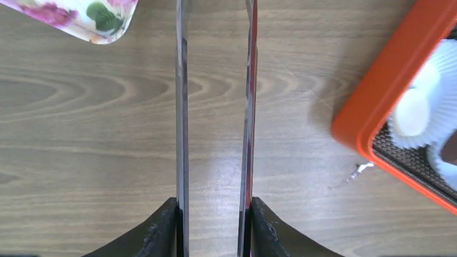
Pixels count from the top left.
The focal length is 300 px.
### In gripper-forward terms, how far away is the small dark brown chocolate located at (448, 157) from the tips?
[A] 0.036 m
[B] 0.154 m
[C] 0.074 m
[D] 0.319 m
C

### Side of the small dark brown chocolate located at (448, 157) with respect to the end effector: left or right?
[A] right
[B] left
A

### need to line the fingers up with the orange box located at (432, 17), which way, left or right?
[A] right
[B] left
A

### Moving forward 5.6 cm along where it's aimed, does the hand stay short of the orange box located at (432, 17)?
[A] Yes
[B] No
A

